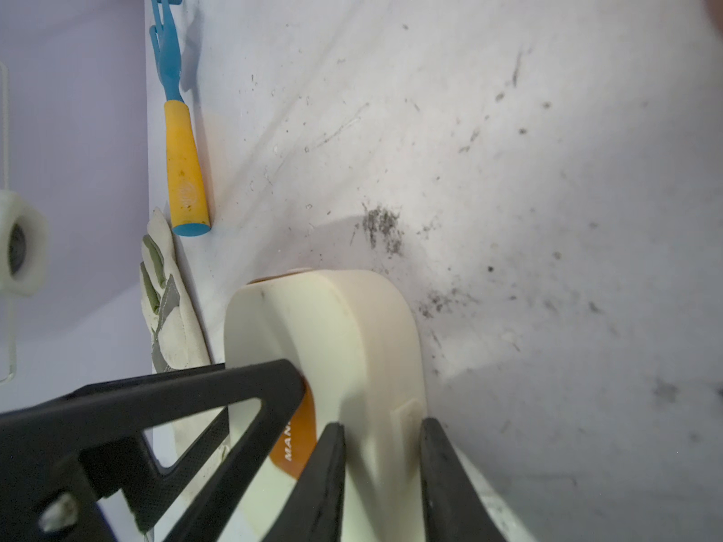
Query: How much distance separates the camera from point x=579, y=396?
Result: 2.7 inches from the camera.
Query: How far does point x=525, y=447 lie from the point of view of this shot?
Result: I'd say 3.1 inches.
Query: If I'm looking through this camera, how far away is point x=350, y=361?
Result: Looks like 3.4 inches.
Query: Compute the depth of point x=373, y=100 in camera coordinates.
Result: That's 4.5 inches.
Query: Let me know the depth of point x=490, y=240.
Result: Maybe 3.3 inches.
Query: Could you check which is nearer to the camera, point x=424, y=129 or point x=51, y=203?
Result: Point x=424, y=129 is nearer.
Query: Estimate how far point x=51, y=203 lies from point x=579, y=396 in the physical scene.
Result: Close to 21.8 inches.
